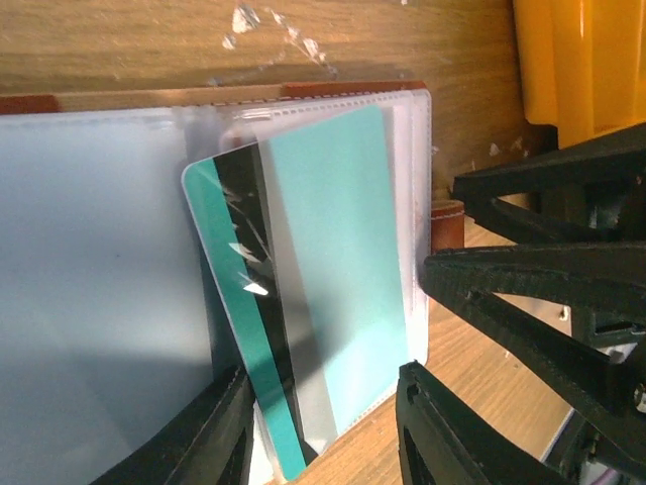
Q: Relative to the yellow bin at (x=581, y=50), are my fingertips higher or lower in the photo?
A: lower
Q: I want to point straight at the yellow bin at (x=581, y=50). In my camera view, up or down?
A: up
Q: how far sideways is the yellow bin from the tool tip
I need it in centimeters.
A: right: 8.8 centimetres
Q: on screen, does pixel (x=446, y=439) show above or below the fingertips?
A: below
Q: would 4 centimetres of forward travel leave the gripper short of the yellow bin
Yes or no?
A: yes
